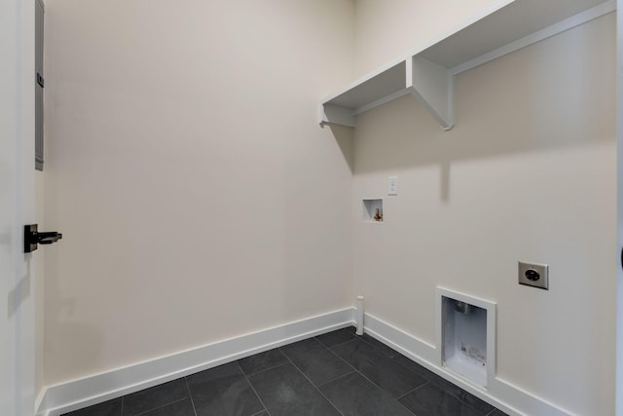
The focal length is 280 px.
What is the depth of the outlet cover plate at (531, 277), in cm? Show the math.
Endpoints: (518, 275), (548, 275)
Physical span ~ 13.5 cm
Apparent span = 548 - 518 = 30 px
Depth = focal length * physical span / apparent span = 280 * 13.5 / 30 = 126.0 cm
